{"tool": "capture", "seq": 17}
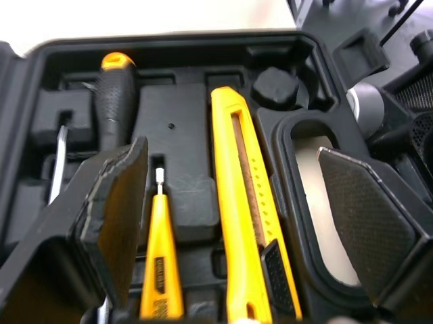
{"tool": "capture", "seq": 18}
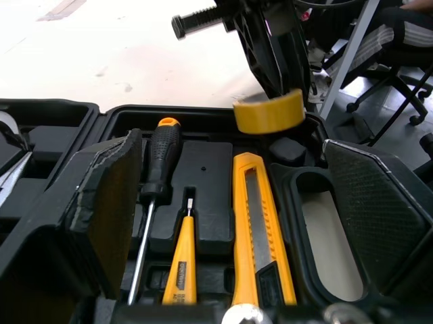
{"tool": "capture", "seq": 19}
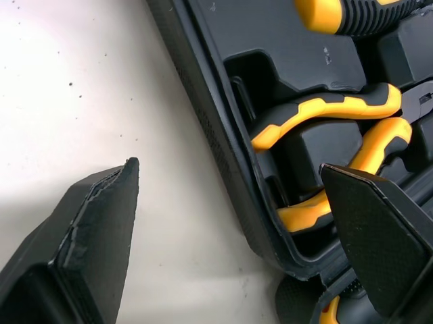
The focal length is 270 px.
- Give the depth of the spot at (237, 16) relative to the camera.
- approximately 9.8 cm
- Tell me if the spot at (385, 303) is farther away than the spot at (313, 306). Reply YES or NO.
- NO
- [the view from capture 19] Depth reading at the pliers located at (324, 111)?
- approximately 11.4 cm
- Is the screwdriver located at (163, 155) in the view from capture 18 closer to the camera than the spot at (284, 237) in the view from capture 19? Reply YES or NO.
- NO
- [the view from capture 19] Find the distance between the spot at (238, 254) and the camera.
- approximately 12.7 cm
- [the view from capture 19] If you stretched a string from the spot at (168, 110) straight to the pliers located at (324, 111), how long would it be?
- approximately 6.7 cm
